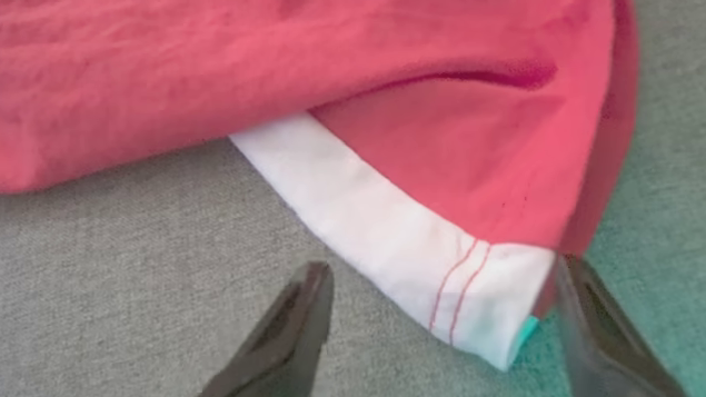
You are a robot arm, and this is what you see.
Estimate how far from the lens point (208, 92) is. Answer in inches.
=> I'd estimate 5.6 inches.
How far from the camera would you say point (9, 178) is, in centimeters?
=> That's 17.1 centimeters.
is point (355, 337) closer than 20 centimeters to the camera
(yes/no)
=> yes
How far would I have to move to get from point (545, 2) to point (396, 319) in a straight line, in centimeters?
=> About 8.4 centimeters.
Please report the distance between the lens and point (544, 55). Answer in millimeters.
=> 128 millimeters from the camera.
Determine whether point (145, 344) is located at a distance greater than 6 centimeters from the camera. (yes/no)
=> yes
